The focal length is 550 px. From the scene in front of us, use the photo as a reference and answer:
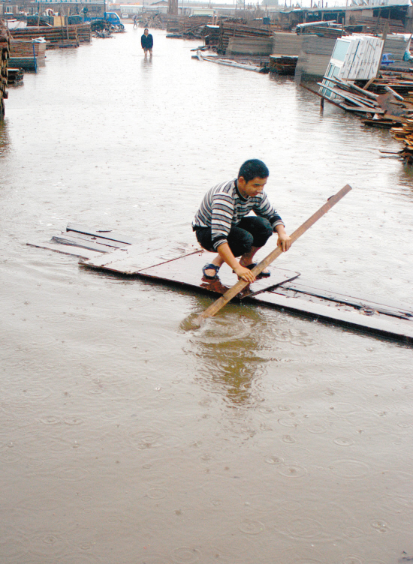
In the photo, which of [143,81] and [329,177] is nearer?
[329,177]

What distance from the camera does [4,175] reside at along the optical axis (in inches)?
308

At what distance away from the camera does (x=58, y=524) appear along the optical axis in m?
2.21

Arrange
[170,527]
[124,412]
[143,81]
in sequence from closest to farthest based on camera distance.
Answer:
[170,527], [124,412], [143,81]

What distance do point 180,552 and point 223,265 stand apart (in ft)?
10.0

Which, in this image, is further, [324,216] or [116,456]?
[324,216]

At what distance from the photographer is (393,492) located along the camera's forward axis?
2.45m

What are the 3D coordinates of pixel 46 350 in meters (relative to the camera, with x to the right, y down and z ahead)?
(-1.02, 0.44, 3.52)

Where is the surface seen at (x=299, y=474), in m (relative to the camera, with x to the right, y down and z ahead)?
(0.42, 0.88, 2.54)

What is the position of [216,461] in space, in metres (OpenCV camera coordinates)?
(0.05, 0.84, 2.59)

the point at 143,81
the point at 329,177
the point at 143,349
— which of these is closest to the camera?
the point at 143,349

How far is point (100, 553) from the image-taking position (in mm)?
2098

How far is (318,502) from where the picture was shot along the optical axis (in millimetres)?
2377

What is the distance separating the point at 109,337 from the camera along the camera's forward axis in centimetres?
373

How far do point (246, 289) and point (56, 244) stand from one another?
205 centimetres

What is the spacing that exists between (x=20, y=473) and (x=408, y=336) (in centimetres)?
263

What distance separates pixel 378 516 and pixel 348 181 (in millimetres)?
6684

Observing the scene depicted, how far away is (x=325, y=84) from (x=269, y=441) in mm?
18248

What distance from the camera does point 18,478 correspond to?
96.0 inches

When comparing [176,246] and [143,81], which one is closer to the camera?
[176,246]

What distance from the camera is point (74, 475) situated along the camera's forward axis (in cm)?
247

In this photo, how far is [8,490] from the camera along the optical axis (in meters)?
2.37

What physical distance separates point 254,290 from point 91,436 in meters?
2.06
